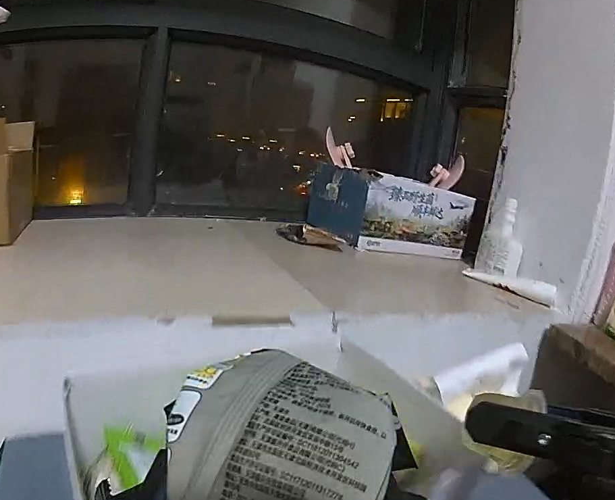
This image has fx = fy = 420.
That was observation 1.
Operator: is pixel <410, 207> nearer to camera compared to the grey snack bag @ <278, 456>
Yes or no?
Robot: no
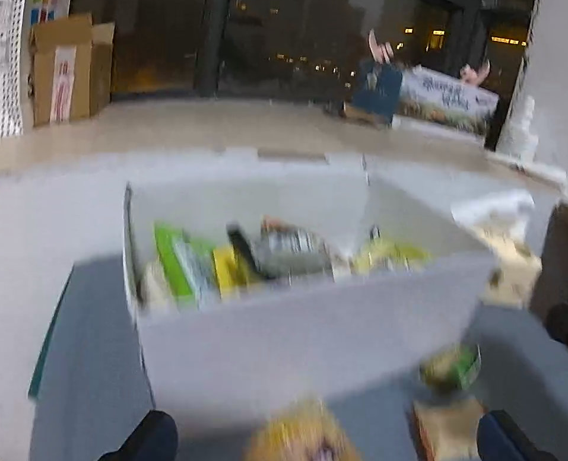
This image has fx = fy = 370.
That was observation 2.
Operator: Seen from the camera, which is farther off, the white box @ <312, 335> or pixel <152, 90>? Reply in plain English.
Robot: Comparing how far the white box @ <312, 335> and pixel <152, 90> are from the camera, the farther is pixel <152, 90>.
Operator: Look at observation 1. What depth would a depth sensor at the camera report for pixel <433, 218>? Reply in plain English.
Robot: The distance from the camera to pixel <433, 218> is 0.886 m.
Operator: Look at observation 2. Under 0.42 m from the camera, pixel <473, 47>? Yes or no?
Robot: no
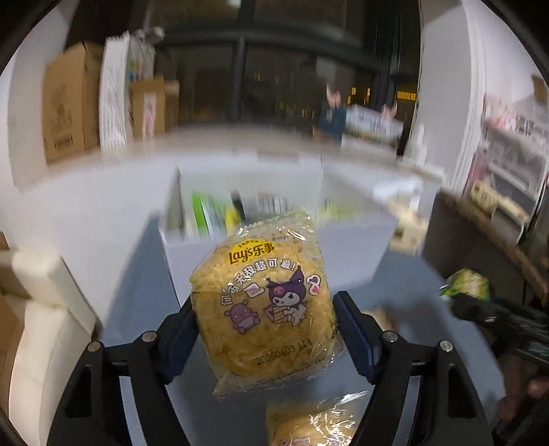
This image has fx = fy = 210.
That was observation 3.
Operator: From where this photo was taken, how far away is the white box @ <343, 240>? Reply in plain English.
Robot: In this image, the depth of the white box @ <343, 240> is roughly 0.229 m.
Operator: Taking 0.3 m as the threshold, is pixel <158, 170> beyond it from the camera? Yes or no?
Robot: yes
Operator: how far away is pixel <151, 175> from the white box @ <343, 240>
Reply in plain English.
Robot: From the white box @ <343, 240> to pixel <151, 175> it is 0.383 m.
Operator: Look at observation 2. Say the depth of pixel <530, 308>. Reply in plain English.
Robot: The depth at pixel <530, 308> is 0.749 m.
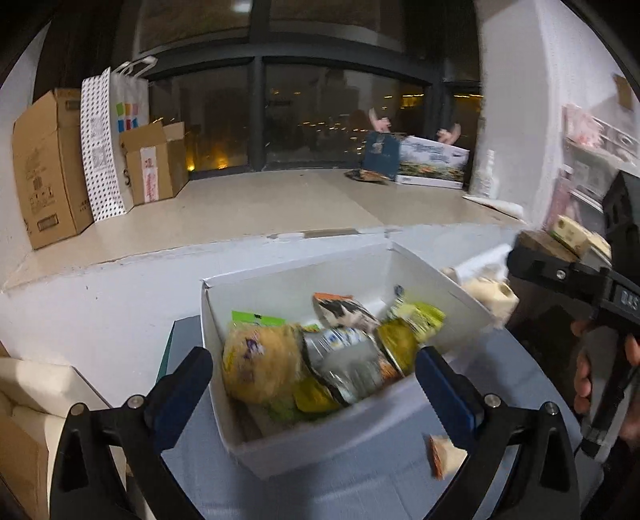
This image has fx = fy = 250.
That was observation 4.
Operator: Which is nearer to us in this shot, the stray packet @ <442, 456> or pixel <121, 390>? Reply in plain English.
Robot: Of the two, the stray packet @ <442, 456> and pixel <121, 390>, the one nearest the camera is the stray packet @ <442, 456>.
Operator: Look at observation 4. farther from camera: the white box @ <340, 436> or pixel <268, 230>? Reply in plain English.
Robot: Between the white box @ <340, 436> and pixel <268, 230>, the one lying at greater depth is pixel <268, 230>.
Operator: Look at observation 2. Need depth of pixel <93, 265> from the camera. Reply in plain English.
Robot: The distance from the camera to pixel <93, 265> comes out to 0.412 m.
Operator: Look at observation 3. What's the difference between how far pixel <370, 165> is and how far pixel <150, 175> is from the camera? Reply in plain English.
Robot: Seen from the camera, pixel <370, 165> lies further off than pixel <150, 175> by about 0.106 m.
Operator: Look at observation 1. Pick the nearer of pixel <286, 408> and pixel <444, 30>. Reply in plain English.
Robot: Of pixel <286, 408> and pixel <444, 30>, the lower depth value goes to pixel <286, 408>.
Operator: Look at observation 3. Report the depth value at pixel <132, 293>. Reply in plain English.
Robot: Looking through the camera, pixel <132, 293> is about 0.242 m away.
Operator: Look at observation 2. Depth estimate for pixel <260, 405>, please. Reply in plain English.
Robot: Looking through the camera, pixel <260, 405> is about 0.233 m away.
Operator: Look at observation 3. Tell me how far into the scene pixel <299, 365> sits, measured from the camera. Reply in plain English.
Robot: Pixel <299, 365> has a depth from the camera of 0.094 m.
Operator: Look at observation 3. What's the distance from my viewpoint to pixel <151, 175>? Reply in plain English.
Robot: Relative to the camera, pixel <151, 175> sits at a depth of 0.375 m.
